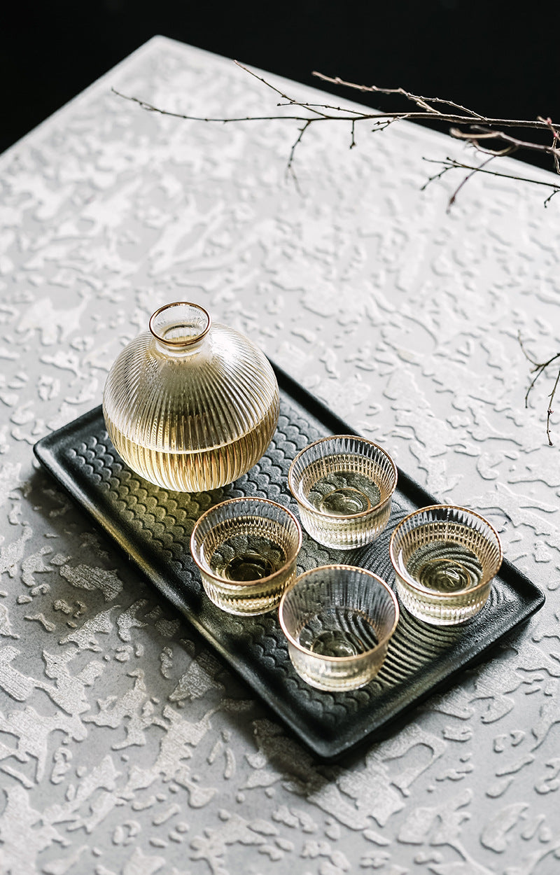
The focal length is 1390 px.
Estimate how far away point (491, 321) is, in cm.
93.4
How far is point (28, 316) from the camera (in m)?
0.96
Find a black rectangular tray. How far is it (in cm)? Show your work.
Location: (262, 637)
Opposite edges: (45, 437), (451, 679)
Apparent span = √((451 - 45)² + (679 - 437)²) = 473 px
Physical span ≈ 25.8 cm
Distance from the camera = focal length · physical span / apparent span = 1390 · 25.8 / 473 = 75.8 cm
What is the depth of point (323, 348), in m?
0.93
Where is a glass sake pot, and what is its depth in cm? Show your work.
Location: (191, 402)
Opposite edges: (173, 304), (205, 489)
Apparent span = √((205 - 173)² + (489 - 304)²) = 188 px
Physical span ≈ 10.4 cm
Distance from the camera = focal length · physical span / apparent span = 1390 · 10.4 / 188 = 76.9 cm
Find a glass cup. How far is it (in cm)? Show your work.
Location: (338, 626)
Opposite edges: (331, 689), (345, 565)
Apparent span = √((345 - 331)² + (689 - 565)²) = 125 px
Physical span ≈ 6.6 cm
Distance from the camera = focal length · physical span / apparent span = 1390 · 6.6 / 125 = 73.4 cm
